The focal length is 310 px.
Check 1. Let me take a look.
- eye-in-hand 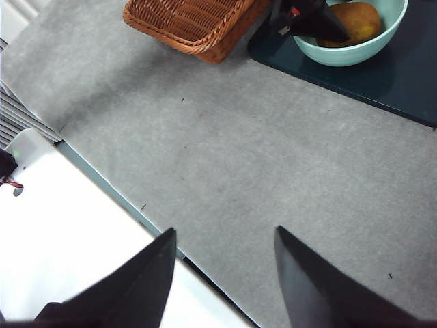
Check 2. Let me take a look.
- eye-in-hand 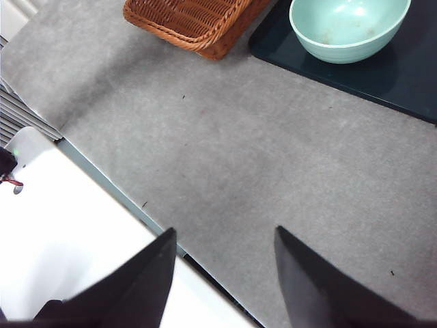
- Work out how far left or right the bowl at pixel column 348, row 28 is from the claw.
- 15.2 cm right
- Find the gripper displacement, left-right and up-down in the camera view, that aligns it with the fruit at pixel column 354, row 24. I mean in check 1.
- 14.0 cm right / 9.1 cm up
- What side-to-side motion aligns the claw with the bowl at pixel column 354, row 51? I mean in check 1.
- 13.0 cm right
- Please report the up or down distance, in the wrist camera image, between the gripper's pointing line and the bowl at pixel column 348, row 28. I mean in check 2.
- 8.9 cm up
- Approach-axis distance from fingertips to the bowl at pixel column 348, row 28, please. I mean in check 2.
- 30.7 cm
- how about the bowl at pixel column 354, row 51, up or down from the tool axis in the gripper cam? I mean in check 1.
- up
